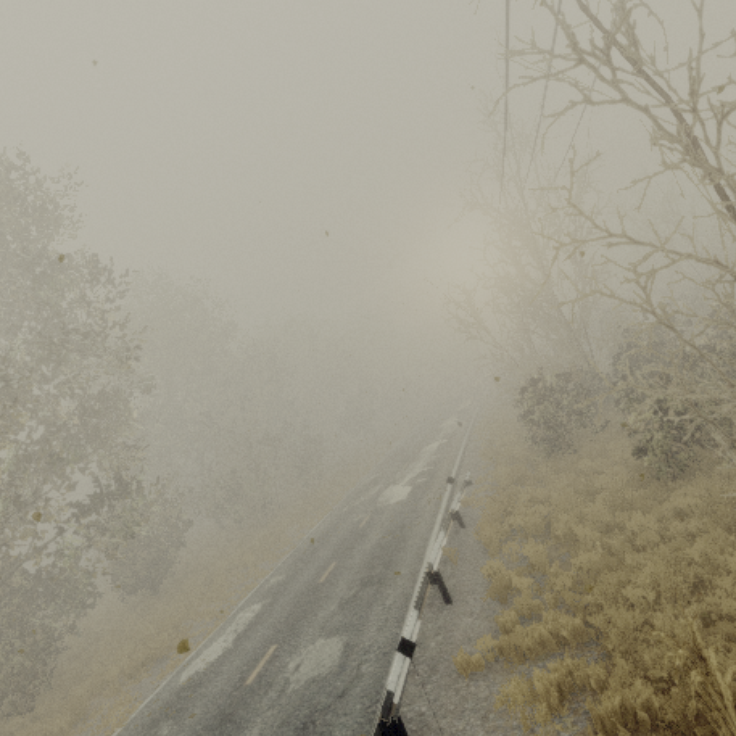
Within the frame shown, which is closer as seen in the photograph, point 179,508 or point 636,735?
point 636,735

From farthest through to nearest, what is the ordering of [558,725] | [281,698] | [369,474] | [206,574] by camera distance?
[369,474] → [206,574] → [281,698] → [558,725]

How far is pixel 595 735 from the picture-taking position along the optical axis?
691 centimetres

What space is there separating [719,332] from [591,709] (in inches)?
734

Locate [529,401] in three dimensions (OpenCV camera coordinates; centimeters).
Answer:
(621, 127, 2052)

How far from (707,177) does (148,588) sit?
2658 cm

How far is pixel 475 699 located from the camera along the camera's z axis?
8478mm

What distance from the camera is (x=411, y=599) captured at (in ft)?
41.6

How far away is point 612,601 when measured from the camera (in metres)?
9.19

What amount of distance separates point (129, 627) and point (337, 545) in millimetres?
9584

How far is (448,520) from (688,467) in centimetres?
661

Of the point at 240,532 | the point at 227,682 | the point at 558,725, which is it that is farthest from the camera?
the point at 240,532

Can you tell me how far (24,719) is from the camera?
15.3 metres

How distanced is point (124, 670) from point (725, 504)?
1659cm

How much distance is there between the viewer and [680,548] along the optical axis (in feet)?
32.6

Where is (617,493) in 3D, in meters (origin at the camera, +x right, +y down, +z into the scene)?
(5.99, 3.00, 13.02)

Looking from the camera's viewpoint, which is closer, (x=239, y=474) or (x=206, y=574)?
(x=206, y=574)

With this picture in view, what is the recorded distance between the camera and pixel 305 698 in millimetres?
10087

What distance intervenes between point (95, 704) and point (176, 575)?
13.0m

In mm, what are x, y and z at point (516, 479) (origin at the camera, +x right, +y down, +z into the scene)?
(5114, 3829, 18587)

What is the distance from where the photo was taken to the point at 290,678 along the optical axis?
36.2ft

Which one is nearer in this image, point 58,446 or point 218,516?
point 58,446
